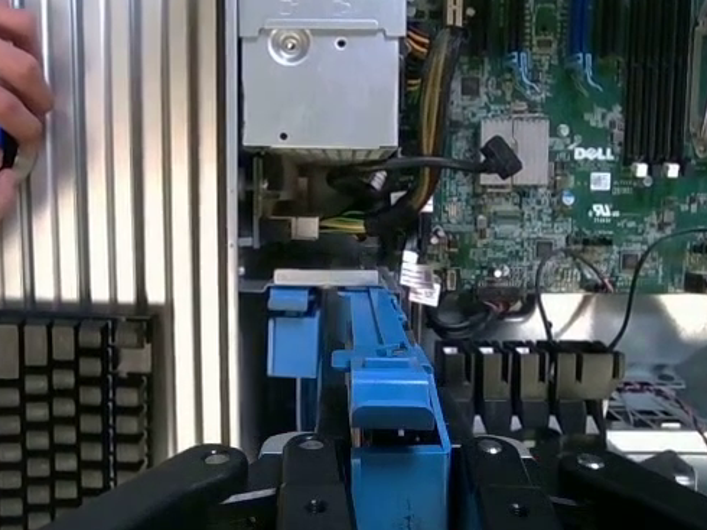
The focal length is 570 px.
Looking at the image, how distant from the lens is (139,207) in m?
0.399

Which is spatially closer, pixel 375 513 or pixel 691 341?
pixel 375 513

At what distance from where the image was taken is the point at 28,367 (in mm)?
378

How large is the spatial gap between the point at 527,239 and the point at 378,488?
29.7 cm

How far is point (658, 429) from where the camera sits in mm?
317

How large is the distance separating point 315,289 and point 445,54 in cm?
13.8

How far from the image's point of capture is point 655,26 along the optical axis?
14.29 inches

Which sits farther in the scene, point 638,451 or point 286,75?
point 638,451

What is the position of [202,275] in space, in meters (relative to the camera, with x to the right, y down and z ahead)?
(-0.106, 0.007, 0.399)

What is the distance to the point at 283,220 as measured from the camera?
0.262m

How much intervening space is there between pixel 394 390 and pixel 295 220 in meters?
0.181

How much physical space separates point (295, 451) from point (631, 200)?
1.136 ft

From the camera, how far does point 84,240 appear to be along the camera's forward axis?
15.80 inches

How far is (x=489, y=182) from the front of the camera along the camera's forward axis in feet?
1.208

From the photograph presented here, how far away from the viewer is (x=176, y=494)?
92mm

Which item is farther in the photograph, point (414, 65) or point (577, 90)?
point (577, 90)

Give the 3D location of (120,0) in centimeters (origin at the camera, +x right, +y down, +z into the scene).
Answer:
(-16.1, -18.2, 38.0)
